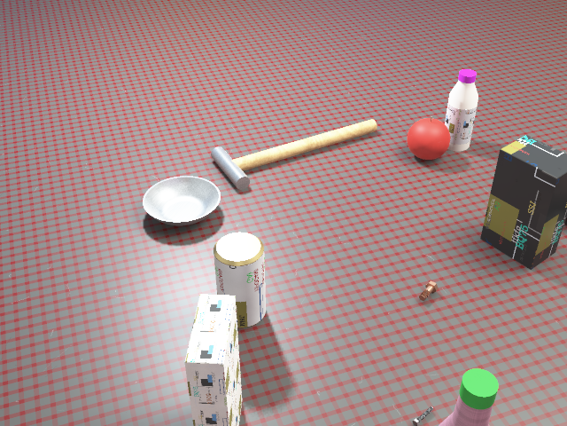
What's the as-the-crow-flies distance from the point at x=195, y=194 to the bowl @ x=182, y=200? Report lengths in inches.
1.0
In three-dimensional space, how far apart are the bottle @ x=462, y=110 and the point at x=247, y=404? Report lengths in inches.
27.0
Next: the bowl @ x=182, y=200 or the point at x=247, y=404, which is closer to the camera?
point at x=247, y=404
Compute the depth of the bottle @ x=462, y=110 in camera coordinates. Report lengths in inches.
49.0
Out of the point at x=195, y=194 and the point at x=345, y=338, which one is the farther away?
point at x=195, y=194
